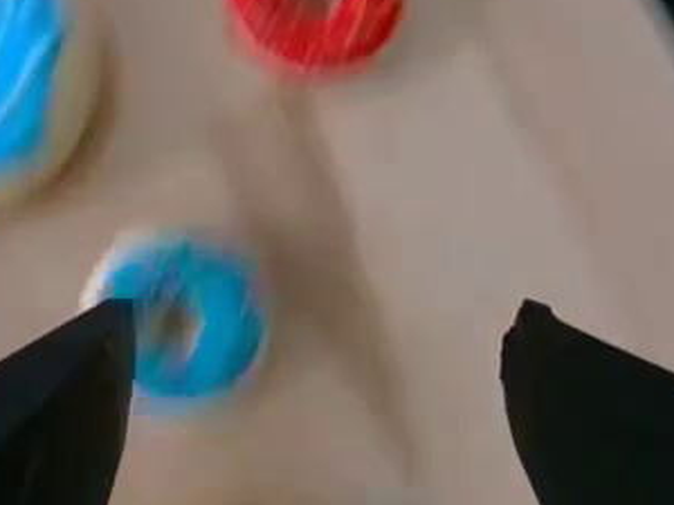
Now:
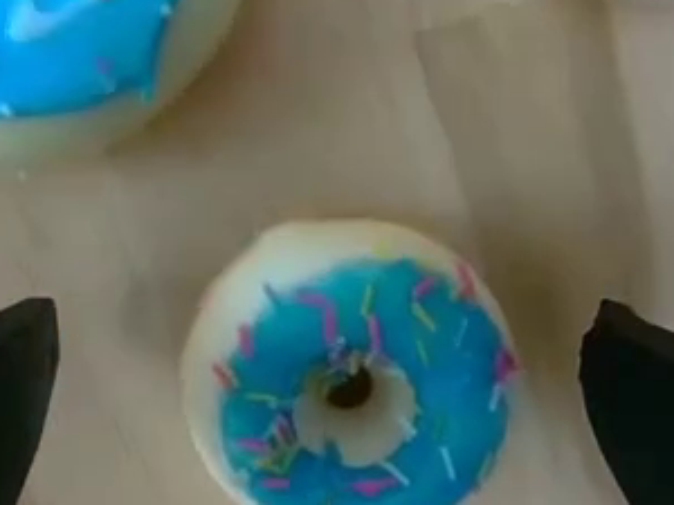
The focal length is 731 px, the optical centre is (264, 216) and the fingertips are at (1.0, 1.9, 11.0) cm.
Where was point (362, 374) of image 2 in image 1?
[175, 309]
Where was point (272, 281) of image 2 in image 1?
[111, 261]
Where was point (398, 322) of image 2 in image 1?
[188, 275]
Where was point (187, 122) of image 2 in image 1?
[67, 194]
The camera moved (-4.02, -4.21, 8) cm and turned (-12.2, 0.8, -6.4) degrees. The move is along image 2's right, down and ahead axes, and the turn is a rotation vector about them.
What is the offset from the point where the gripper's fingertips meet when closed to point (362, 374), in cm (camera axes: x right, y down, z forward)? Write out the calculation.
In image 1: (175, 309)
Lens distortion: small
With the camera's turn undone = (175, 309) rotated by (12.2, -0.8, 6.4) degrees = (164, 142)
Parallax in y = 142 − 374 = -232 px
Pixels from centre = 142 − 216 = -74 px
Depth = (focal length × move down − pixels from centre × move ahead) ÷ parallax = (731 × (-4.21) − (-74) × 8) ÷ (-232) = (-3077.51 − (-592)) ÷ (-232) = -2485.51 ÷ (-232) = 10.7 cm
Right of the camera = (x − centre x) × depth ÷ focal length = (362 − 264) × 10.7 ÷ 731 = 1.4 cm
Down from the camera = (y − centre y) × depth ÷ focal length = (374 − 216) × 10.7 ÷ 731 = 2.3 cm
From the fingertips = (right, down, depth) − fingertips = (1.4, 2.3, 10.7) − (1.0, 1.9, 11.0) = (0.4, 0.4, -0.3) cm
Between the fingers? yes
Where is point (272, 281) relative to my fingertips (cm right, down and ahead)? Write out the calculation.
In image 1: (111, 261)
Lens distortion: small
With the camera's turn undone = (111, 261) rotated by (12.2, -0.8, 6.4) degrees = (103, 86)
Parallax in y = 86 − 281 = -195 px
Pixels from centre = 86 − 216 = -130 px
Depth = (focal length × move down − pixels from centre × move ahead) ÷ parallax = (731 × (-4.21) − (-130) × 8) ÷ (-195) = (-3077.51 − (-1040)) ÷ (-195) = -2037.51 ÷ (-195) = 10.4 cm
Right of the camera = (x − centre x) × depth ÷ focal length = (272 − 264) × 10.4 ÷ 731 = 0.1 cm
Down from the camera = (y − centre y) × depth ÷ focal length = (281 − 216) × 10.4 ÷ 731 = 0.9 cm
From the fingertips = (right, down, depth) − fingertips = (0.1, 0.9, 10.4) − (1.0, 1.9, 11.0) = (-0.9, -1.0, -0.6) cm
Between the fingers? maybe
